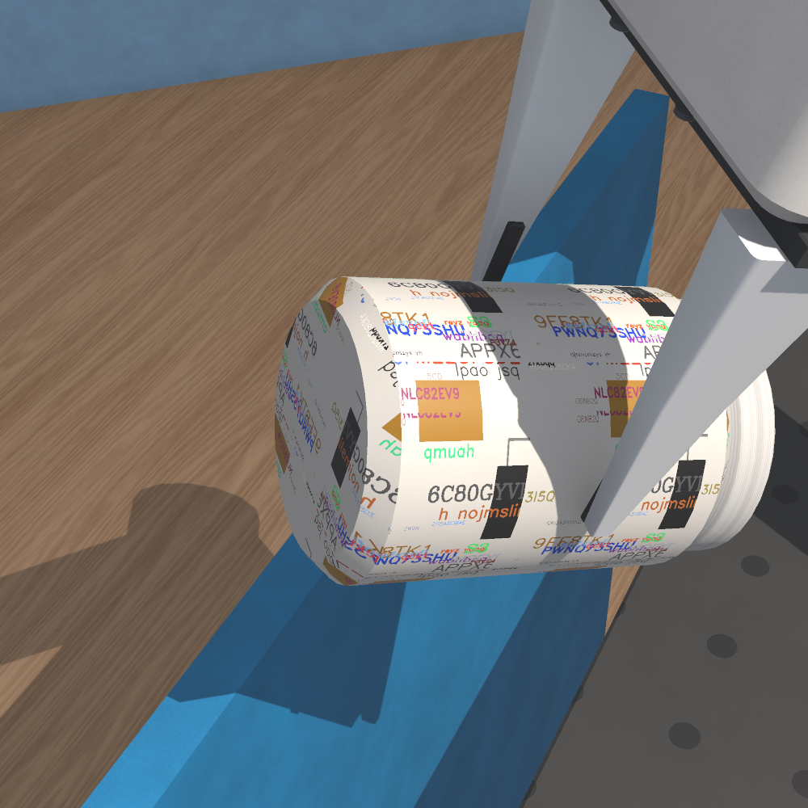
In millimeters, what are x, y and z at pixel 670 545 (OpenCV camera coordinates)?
(72, 38, 356)

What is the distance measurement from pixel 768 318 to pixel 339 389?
10.7 cm

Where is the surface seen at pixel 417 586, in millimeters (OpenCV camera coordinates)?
(6, 79, 576)

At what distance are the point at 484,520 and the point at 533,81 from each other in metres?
0.111

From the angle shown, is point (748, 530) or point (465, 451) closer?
point (465, 451)

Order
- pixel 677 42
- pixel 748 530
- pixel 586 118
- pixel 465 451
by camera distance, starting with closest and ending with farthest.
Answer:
pixel 677 42, pixel 465 451, pixel 586 118, pixel 748 530

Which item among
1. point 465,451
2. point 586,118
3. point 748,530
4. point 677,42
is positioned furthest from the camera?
point 748,530

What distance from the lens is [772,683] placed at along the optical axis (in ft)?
1.894

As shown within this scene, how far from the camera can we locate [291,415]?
357 mm

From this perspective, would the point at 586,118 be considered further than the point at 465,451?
Yes

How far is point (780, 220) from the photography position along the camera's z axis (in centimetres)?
25.5

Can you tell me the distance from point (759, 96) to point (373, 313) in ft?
0.357

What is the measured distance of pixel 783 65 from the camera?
239mm

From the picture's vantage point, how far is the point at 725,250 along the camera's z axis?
0.259m

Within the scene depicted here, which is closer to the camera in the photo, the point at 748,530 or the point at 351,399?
the point at 351,399

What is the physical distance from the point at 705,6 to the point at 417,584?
0.356 metres

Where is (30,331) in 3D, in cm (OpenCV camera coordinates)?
(-57.5, -11.1, 203.7)

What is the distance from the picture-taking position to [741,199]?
7.409 feet

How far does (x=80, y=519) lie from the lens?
5.704 feet

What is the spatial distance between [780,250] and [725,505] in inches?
4.59

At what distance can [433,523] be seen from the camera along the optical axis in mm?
316

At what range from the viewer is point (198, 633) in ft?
5.227

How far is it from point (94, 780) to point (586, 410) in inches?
49.25
